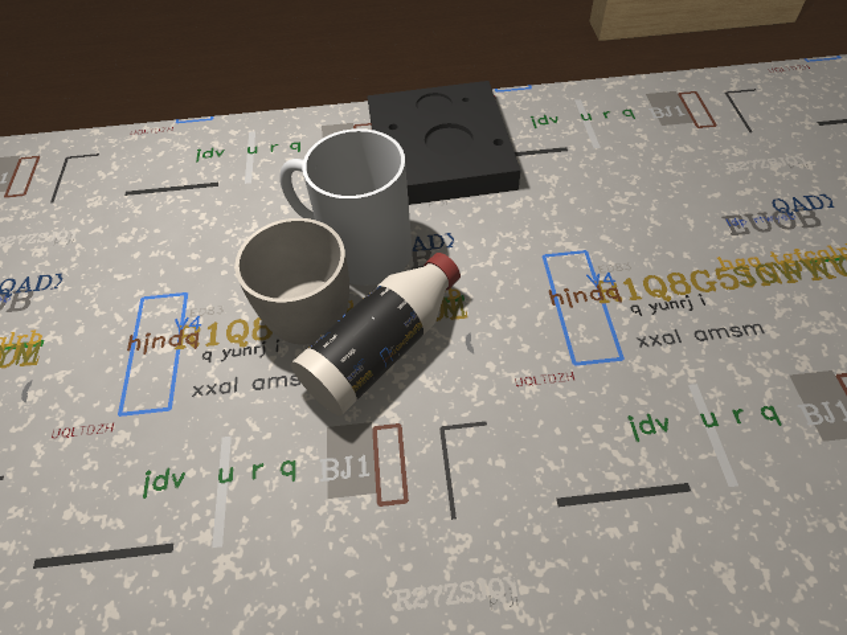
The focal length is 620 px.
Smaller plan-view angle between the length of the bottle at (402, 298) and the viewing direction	44°
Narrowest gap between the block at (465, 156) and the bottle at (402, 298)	3.8 inches
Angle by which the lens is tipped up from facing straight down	35°
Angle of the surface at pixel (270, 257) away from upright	4°
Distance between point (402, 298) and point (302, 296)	3.0 inches
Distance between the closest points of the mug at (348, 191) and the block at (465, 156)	0.6 inches
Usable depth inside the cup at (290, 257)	2.7 inches
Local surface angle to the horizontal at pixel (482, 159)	0°
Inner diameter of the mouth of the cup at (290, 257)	3.1 inches
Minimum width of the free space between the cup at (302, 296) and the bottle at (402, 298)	0.3 inches
